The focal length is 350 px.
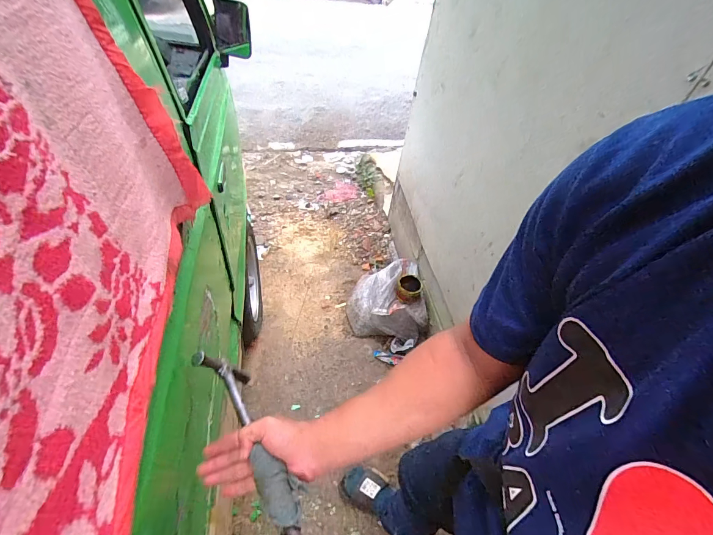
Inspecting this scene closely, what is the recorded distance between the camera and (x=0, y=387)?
197 millimetres

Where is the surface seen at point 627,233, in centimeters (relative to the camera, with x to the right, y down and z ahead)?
(16.1, -2.0, 21.1)

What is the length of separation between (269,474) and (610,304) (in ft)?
1.235

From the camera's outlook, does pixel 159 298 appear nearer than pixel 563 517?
No

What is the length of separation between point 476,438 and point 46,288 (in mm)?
532

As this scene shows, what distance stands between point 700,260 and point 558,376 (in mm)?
127

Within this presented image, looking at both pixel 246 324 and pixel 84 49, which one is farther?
pixel 246 324

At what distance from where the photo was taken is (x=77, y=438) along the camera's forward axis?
25.2 centimetres

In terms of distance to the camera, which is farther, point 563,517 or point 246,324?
point 246,324

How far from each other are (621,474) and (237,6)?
1.439 m

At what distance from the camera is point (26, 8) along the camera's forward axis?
26.7 centimetres

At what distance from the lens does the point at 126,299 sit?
339 millimetres

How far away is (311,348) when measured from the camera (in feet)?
4.907

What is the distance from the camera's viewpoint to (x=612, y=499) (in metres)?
0.222

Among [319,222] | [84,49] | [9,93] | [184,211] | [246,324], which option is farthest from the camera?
[319,222]

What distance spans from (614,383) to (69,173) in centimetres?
43.2

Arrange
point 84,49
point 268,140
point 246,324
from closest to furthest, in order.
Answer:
1. point 84,49
2. point 246,324
3. point 268,140

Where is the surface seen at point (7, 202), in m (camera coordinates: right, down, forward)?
(-0.230, -0.043, 0.223)

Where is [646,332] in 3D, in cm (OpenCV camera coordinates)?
(16.1, 3.6, 19.9)

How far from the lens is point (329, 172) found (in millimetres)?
2589

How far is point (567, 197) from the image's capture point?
0.252 m

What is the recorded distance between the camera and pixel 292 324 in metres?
1.568

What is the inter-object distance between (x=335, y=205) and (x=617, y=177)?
2123 mm
